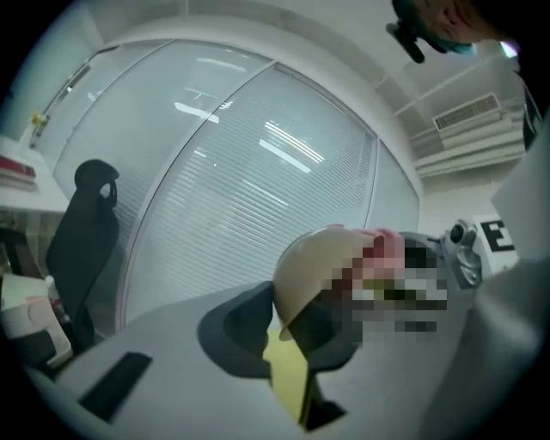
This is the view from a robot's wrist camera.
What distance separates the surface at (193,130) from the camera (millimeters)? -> Around 460 millimeters.
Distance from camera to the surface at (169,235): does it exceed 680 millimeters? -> No.
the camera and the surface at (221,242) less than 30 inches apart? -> Yes.
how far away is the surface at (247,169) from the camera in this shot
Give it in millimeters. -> Around 538 millimeters.
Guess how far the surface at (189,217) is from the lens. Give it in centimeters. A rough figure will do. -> Around 46 centimeters.
